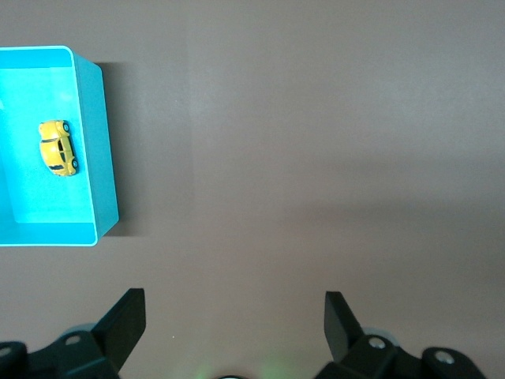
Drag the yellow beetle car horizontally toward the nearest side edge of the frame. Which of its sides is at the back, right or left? right
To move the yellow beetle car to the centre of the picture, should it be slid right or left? right
